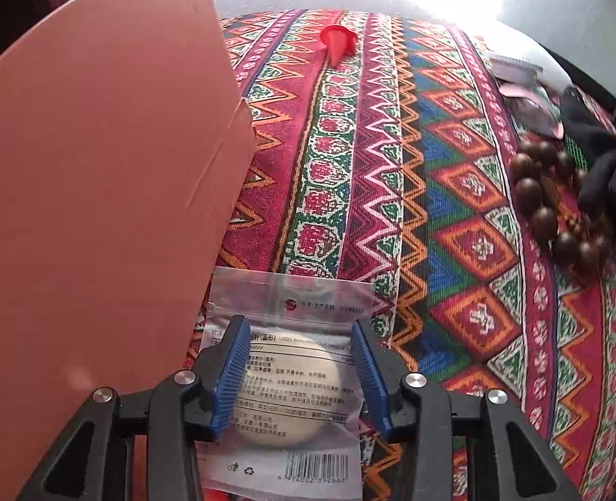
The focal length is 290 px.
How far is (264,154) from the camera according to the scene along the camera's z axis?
0.188 metres

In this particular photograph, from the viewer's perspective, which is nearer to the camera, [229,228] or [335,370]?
[335,370]

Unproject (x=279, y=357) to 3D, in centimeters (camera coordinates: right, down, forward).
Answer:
(-1.3, 5.0, 12.6)

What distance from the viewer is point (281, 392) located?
0.116m

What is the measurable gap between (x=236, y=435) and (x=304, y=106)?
22.4cm

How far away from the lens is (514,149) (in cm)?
17.8

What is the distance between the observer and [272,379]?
4.70 inches

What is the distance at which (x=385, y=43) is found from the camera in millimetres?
251

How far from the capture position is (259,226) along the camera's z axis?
164mm

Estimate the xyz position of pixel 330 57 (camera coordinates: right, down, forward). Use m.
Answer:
(0.024, -0.194, 0.239)

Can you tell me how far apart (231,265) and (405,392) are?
11.5cm

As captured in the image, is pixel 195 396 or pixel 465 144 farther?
pixel 465 144

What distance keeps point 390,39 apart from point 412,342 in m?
0.321

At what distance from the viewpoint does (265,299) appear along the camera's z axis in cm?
14.7

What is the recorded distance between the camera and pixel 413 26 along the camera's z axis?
0.281 metres

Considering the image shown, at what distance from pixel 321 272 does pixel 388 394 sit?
8.6cm

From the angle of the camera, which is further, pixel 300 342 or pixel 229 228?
pixel 229 228
